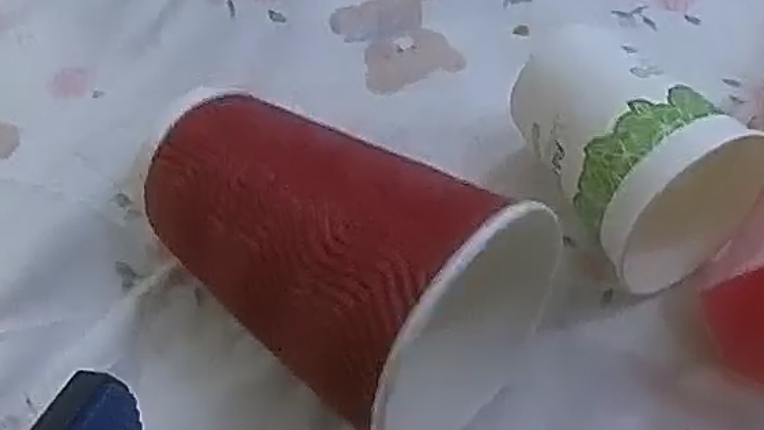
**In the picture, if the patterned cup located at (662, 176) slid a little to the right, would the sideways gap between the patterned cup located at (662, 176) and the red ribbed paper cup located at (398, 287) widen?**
Yes

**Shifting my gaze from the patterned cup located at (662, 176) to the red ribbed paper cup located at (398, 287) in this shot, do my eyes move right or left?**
Left

